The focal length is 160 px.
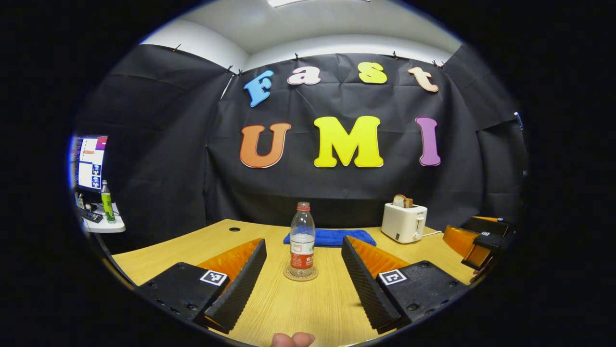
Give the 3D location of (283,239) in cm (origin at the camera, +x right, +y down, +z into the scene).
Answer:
(-9.5, 28.1, 56.3)

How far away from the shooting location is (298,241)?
0.303m

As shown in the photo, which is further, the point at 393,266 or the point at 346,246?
the point at 346,246

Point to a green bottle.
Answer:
(107,208)

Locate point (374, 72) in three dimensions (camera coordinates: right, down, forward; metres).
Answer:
(0.442, -0.778, 0.709)

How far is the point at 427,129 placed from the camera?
0.609 m

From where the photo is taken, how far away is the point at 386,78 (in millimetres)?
690

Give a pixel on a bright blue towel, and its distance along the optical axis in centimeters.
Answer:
(337, 237), 54.3 centimeters

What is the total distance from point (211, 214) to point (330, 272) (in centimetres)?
79.9

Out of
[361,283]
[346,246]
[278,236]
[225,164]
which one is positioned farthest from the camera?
[225,164]

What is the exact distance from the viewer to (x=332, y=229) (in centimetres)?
68.9

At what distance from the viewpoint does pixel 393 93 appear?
0.673 m

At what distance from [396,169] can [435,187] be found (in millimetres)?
281

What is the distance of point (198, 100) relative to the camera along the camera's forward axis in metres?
0.722

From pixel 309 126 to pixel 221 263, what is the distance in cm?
78.1

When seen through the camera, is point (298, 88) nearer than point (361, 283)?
No

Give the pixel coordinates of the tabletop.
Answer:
[298, 308]

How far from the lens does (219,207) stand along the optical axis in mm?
815

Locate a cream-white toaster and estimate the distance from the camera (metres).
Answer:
(403, 222), 0.451 metres

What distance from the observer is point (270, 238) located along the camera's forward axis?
1.849 ft

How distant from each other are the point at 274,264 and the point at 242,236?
0.826 feet

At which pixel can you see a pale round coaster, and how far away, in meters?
(301, 274), 0.303 meters
